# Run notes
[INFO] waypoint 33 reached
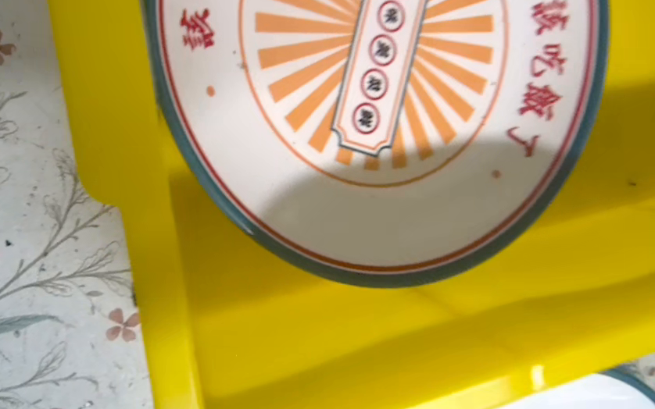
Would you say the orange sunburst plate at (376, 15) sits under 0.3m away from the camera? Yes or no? yes
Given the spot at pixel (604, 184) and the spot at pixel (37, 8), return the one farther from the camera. spot at pixel (604, 184)
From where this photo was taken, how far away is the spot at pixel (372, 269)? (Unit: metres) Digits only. 0.216
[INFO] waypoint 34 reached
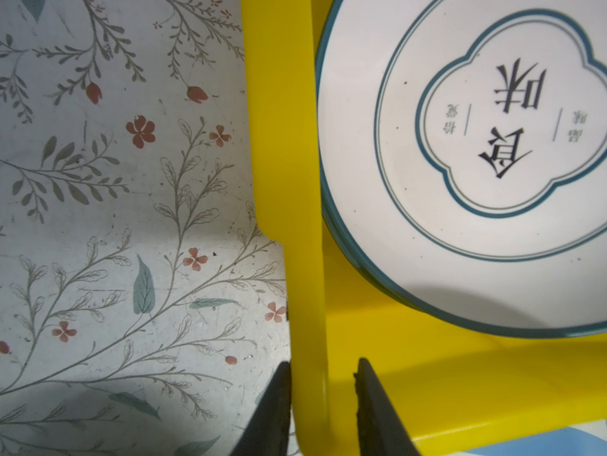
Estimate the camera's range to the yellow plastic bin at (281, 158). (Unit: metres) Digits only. 0.076
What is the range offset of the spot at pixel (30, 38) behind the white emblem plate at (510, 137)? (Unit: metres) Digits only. 0.033
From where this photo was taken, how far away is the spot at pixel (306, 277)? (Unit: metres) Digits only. 0.079
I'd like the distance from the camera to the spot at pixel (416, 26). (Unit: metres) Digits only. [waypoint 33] 0.229
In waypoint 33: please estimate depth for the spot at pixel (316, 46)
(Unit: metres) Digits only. 0.213
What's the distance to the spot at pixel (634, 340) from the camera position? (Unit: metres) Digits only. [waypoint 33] 0.182
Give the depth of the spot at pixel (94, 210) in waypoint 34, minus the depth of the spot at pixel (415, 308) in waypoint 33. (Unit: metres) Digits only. -0.038
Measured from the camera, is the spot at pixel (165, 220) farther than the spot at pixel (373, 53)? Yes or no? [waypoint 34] yes
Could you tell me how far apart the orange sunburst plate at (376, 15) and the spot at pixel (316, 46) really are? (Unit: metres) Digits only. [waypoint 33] 0.030
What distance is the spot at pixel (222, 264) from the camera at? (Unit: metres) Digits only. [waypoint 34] 0.174
